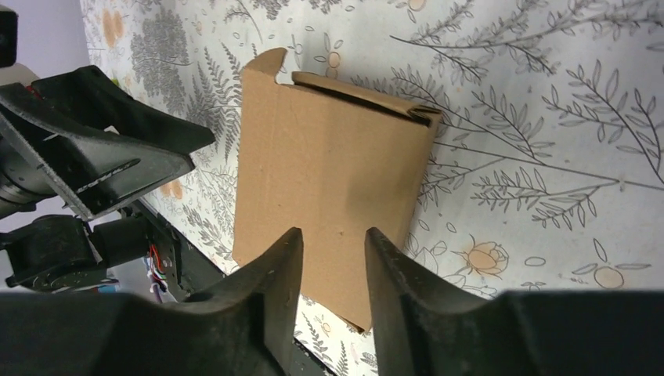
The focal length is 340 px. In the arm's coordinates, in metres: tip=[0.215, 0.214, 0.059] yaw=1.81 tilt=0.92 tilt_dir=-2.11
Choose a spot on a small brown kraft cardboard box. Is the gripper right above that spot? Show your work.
Small brown kraft cardboard box: pixel (337, 139)
Spot straight below the gripper: (373, 216)
Error right in the picture ≈ -0.019 m
Error up in the picture ≈ 0.037 m
Picture right, in the arm's axes = (cos(yaw), sin(yaw)) = (cos(1.81), sin(1.81)) = (-0.237, 0.972)
Picture up, in the arm's axes = (-sin(yaw), cos(yaw)) = (-0.972, -0.237)
Move = error right × picture right + error up × picture up = -0.019 × (-0.237, 0.972) + 0.037 × (-0.972, -0.237) = (-0.031, -0.027) m
Goal = tip + move = (0.215, 0.214) + (-0.031, -0.027) = (0.184, 0.187) m
Length of the move = √((-0.031)² + (-0.027)²) = 0.041 m
Lined up (within 0.02 m)? 0.041 ≥ 0.02, so no
